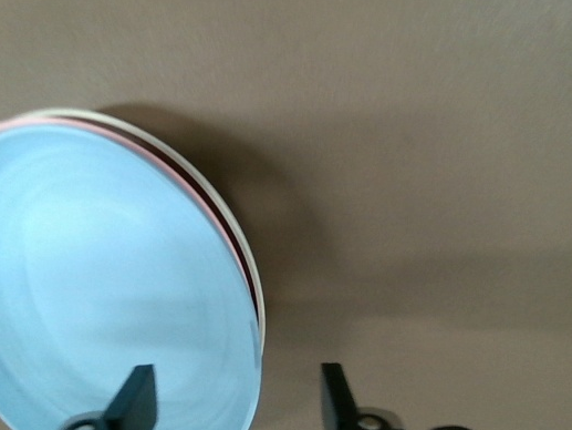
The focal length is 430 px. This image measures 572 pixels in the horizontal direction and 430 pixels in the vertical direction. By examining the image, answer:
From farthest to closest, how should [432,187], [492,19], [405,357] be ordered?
[405,357], [432,187], [492,19]

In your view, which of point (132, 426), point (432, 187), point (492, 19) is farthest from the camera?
point (432, 187)

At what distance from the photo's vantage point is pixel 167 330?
0.22 m

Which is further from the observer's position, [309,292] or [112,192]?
[309,292]

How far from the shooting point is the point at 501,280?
0.19m

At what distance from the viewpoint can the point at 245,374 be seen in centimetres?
20.5

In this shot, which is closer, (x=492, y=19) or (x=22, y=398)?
(x=492, y=19)

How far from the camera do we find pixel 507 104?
0.570ft

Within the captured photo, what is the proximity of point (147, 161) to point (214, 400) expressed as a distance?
126mm

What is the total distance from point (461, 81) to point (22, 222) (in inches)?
8.50

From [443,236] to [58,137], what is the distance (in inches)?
6.92

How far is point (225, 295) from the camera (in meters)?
0.20

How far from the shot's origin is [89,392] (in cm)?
23.2

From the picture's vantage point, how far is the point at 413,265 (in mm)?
202

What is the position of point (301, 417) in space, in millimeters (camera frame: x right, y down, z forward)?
(9, 116, 243)

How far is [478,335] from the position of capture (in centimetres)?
20.4

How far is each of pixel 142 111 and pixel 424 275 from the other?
6.14 inches

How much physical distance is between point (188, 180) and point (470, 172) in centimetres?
11.9

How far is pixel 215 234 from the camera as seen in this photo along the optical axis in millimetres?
179

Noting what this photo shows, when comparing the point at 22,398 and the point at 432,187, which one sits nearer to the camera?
the point at 432,187

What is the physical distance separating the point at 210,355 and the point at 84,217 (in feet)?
0.31

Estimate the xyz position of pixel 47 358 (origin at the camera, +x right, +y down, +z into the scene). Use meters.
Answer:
(-0.134, 0.080, 0.230)

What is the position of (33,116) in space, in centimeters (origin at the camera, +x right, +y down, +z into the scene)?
(-13.6, -5.3, 22.4)
